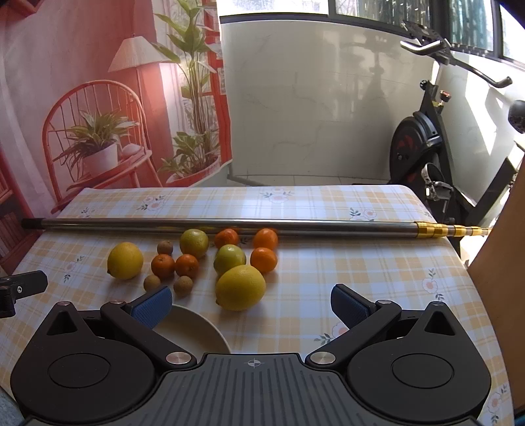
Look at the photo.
**Question:** Should the camera swing right or left to bring the yellow checked floral cloth seen at (412, 272) toward the centre of the view?
**Answer:** right

**Question:** In a list sorted by increasing x-coordinate, would an object exactly at the image centre come after or before the yellow checked floral cloth seen at (412, 272)?
**Answer:** before

